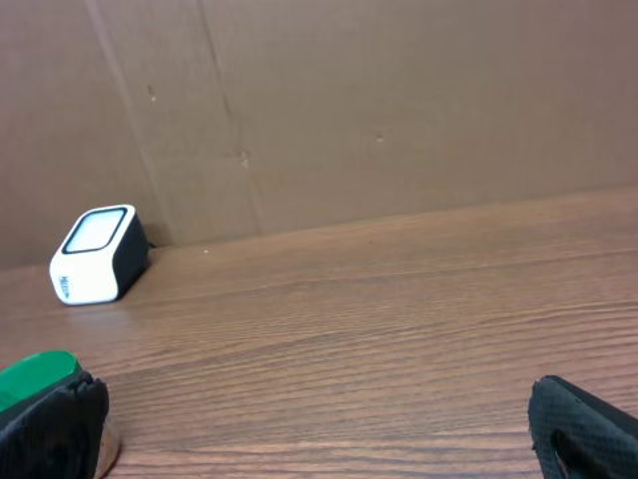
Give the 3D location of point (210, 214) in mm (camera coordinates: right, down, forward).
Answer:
(-163, -37, 655)

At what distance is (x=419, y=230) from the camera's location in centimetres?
56.7

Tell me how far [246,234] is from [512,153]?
0.396 meters

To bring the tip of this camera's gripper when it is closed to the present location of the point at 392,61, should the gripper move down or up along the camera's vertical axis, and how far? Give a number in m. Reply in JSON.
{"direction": "up", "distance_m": 0.255}

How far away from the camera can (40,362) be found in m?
0.302

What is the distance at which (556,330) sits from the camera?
354mm

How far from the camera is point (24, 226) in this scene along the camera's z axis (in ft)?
2.302

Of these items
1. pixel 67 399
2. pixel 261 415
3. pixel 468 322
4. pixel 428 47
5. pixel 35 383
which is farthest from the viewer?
pixel 428 47

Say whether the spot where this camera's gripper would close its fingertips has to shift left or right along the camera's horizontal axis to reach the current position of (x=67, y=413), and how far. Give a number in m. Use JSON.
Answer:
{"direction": "left", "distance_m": 0.050}

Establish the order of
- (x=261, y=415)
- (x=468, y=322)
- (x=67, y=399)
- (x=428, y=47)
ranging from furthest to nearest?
1. (x=428, y=47)
2. (x=468, y=322)
3. (x=261, y=415)
4. (x=67, y=399)

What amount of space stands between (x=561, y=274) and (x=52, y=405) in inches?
17.59

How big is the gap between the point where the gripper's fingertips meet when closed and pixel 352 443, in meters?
0.229

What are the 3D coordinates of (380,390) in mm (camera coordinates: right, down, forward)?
(48, 117, 333)

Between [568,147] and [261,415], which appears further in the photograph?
[568,147]

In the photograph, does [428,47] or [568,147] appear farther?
[568,147]

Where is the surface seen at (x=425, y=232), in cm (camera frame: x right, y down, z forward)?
(14.0, -1.0, 56.0)

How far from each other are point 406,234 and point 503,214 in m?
0.130

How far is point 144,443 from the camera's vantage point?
33.2 cm

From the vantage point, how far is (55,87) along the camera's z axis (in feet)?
1.931

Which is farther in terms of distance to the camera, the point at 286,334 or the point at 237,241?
the point at 237,241

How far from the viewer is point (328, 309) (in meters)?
0.445

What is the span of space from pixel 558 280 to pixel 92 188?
63.6cm

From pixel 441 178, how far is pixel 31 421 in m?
0.578

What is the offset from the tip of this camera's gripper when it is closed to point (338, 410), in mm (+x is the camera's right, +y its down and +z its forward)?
(13, 94, 229)

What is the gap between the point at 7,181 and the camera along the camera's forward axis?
2.189 feet

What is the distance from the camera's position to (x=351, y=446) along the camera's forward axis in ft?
0.966

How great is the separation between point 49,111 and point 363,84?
0.439 m
